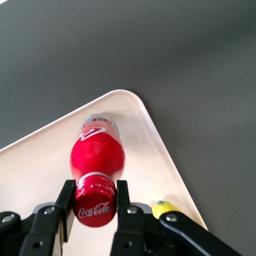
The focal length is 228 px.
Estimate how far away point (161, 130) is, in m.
0.315
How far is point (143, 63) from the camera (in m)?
0.316
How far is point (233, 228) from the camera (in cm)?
30.8
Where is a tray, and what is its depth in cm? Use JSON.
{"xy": [23, 174], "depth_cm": 33.2}
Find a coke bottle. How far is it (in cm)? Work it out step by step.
Pixel: (97, 160)
Edges: (70, 165), (120, 174)
Size in the image = √((120 − 70)² + (174 − 165)²) = 51 px
Actual size ≈ 3.8 cm
Depth = focal length × actual size / size in the image = 228 × 3.8 / 51 = 17.0 cm
